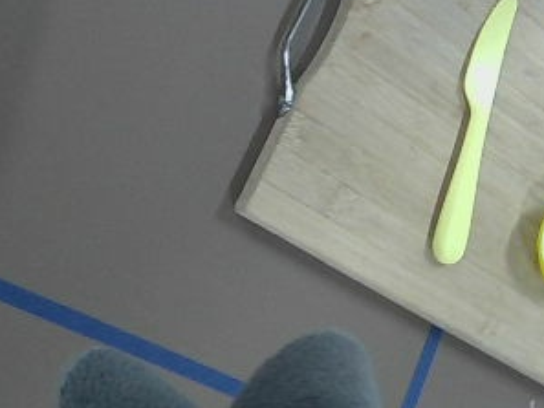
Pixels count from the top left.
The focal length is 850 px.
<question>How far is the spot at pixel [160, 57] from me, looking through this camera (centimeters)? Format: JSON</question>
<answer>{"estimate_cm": 45.0}</answer>
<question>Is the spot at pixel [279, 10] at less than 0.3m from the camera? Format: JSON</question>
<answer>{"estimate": false}</answer>
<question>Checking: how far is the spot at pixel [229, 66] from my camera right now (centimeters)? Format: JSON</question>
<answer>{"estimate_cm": 46.4}</answer>
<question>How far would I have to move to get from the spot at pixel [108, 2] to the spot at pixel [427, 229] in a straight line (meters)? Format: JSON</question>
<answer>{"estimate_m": 0.226}</answer>
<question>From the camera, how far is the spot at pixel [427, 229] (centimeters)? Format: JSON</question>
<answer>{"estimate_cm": 51.1}</answer>
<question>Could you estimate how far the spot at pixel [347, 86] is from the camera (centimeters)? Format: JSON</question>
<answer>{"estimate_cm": 48.5}</answer>
